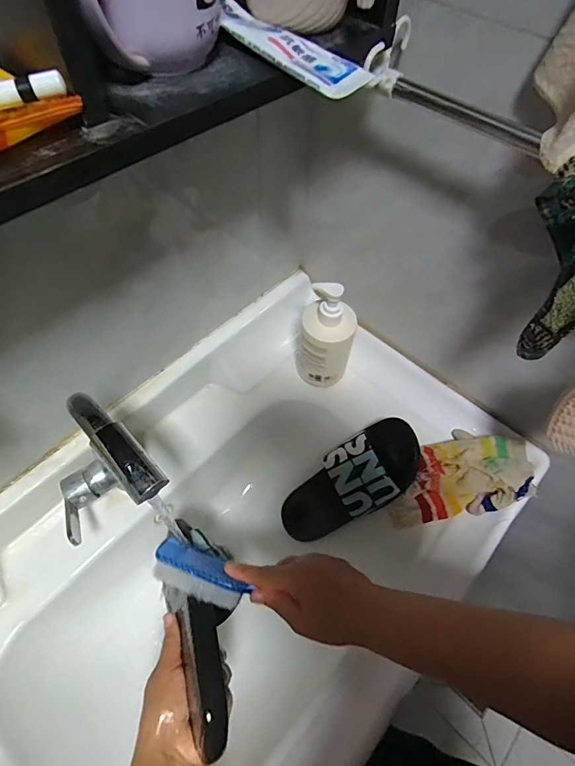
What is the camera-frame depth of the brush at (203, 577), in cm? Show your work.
Opposite edges: (155, 551), (249, 593)
Actual size across the line of sight ≈ 10.2 cm
Apparent size = √((249 - 155)² + (593 - 551)²) = 103 px
Focal length ≈ 420 px
Distance = focal length · actual size / apparent size = 420 · 10.2 / 103 = 41.6 cm
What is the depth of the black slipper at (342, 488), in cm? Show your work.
Opposite edges: (283, 527), (417, 439)
Actual size across the line of sight ≈ 22.9 cm
Apparent size = √((417 - 283)² + (527 - 439)²) = 160 px
Distance = focal length · actual size / apparent size = 420 · 22.9 / 160 = 60.1 cm
